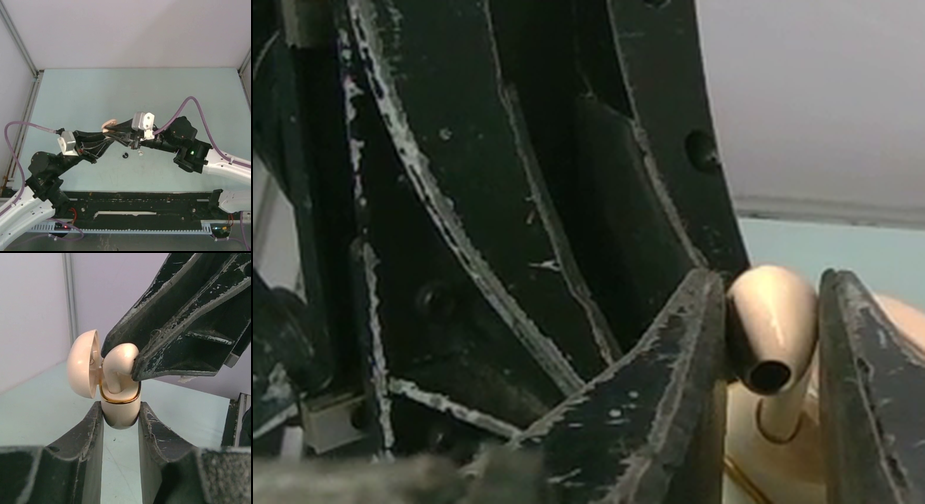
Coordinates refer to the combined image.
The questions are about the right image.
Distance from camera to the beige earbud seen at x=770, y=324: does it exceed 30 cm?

No.

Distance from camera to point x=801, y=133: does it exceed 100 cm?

No.

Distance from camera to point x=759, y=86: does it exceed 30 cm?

Yes.

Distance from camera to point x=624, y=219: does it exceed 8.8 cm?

Yes.

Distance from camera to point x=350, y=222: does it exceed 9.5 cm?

Yes.

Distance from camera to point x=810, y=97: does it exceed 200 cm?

No.

